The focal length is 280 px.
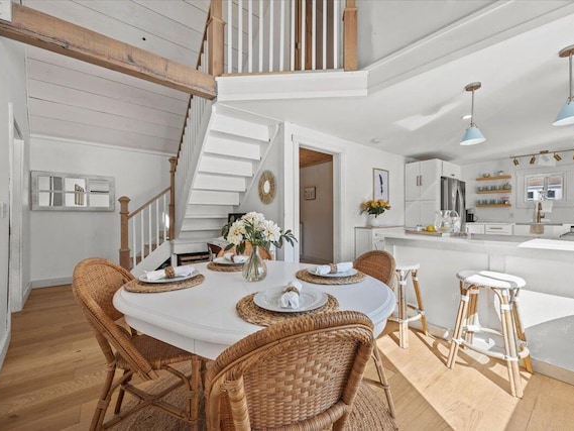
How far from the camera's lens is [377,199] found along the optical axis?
4.43 meters

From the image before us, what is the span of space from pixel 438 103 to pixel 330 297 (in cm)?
249

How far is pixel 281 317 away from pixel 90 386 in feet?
5.61

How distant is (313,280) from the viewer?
1394 mm

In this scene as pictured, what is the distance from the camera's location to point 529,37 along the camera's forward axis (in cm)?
164

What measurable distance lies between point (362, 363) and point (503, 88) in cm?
277

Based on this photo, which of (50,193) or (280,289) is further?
(50,193)

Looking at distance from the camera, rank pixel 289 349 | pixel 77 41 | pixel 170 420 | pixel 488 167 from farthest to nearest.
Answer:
pixel 488 167 > pixel 77 41 > pixel 170 420 > pixel 289 349

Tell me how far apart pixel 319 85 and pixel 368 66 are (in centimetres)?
45

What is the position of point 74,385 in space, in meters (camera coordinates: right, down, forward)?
(-1.35, 1.08, 1.85)

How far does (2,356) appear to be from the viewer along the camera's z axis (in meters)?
2.10

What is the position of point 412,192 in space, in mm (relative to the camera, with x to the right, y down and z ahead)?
(2241, -418, 4902)

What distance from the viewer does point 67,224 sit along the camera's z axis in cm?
437

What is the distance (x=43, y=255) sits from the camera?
4209mm

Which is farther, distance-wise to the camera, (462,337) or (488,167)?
(488,167)

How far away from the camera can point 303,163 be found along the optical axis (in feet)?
20.4

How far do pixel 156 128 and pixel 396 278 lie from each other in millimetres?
4350

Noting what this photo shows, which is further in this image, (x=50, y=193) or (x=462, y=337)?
(x=50, y=193)

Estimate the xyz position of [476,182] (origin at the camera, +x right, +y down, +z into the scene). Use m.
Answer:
(3.88, -0.68, 5.55)

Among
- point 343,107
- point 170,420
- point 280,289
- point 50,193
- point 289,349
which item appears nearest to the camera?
point 289,349

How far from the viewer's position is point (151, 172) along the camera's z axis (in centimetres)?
508

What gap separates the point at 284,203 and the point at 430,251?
1645 millimetres

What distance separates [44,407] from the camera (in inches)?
64.6
